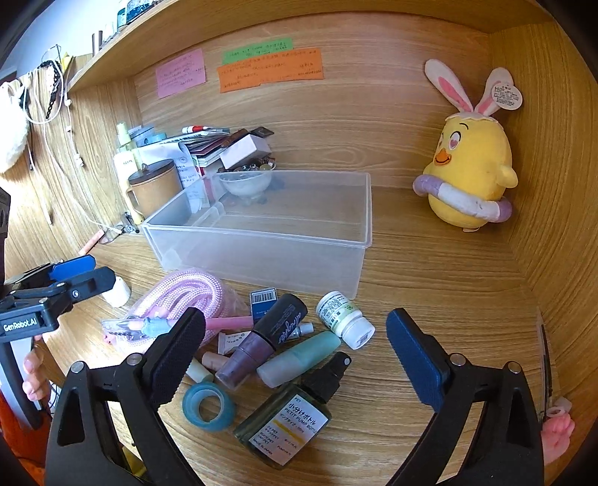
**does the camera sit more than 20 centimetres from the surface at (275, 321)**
No

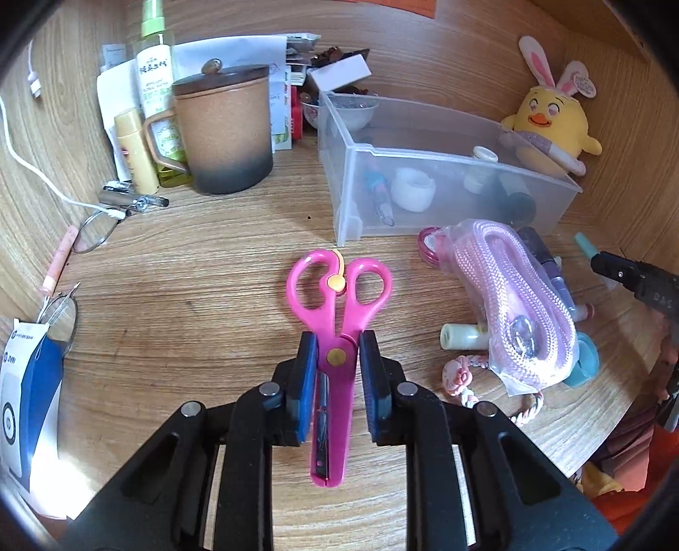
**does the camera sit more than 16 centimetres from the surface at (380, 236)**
Yes

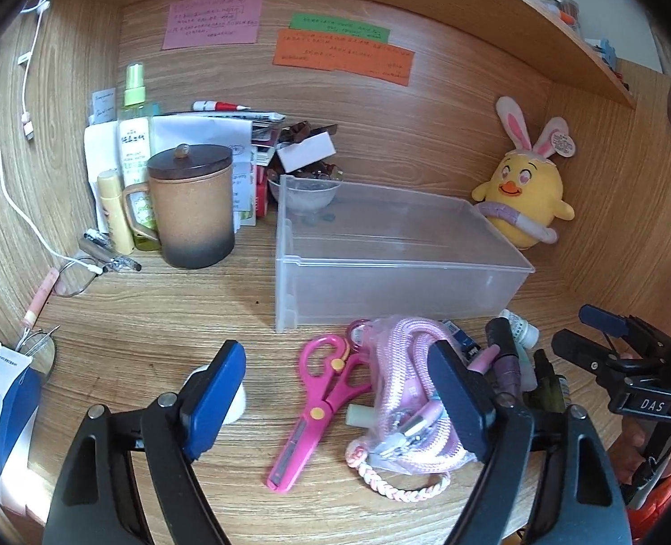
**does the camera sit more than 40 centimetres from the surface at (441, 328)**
No

